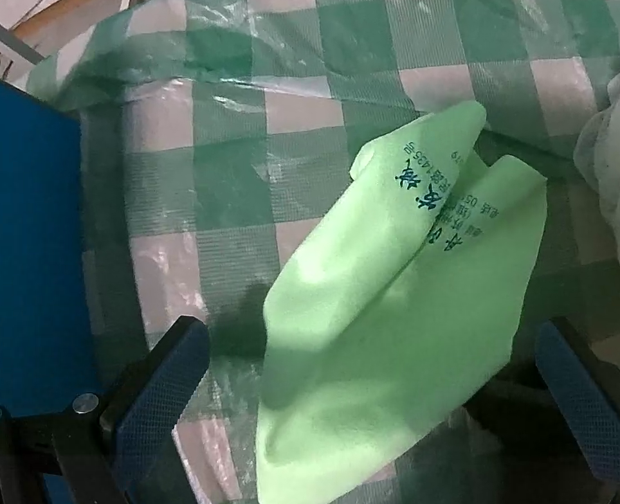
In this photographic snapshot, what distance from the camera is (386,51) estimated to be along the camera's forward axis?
142 millimetres

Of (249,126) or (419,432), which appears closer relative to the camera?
(419,432)

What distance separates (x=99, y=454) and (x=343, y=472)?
0.085 meters

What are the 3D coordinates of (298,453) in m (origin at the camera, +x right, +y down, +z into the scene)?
(-0.006, 0.066, 0.117)

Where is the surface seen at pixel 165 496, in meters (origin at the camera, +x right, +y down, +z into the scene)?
(-0.068, 0.109, 0.143)

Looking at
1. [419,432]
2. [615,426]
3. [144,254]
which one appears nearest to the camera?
[615,426]

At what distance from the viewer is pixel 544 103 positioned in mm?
136

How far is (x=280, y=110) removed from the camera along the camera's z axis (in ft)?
0.478

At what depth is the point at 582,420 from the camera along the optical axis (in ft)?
0.230

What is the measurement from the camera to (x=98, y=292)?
5.89 inches

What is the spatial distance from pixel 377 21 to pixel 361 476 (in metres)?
0.174

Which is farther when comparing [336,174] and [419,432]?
[336,174]

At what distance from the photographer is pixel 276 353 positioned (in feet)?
0.397

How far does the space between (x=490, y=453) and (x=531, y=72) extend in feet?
0.528

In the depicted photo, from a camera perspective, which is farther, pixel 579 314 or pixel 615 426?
pixel 579 314

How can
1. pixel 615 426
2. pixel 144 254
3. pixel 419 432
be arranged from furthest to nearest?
pixel 144 254 > pixel 419 432 > pixel 615 426

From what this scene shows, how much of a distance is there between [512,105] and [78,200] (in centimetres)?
19.0

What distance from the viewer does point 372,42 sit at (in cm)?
14.2

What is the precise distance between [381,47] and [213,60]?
70 millimetres

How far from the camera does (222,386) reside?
0.450ft

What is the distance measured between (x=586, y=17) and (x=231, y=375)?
22.0 centimetres

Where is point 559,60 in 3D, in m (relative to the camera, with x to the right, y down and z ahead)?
(0.108, -0.083, 0.133)

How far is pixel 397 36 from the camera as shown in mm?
141
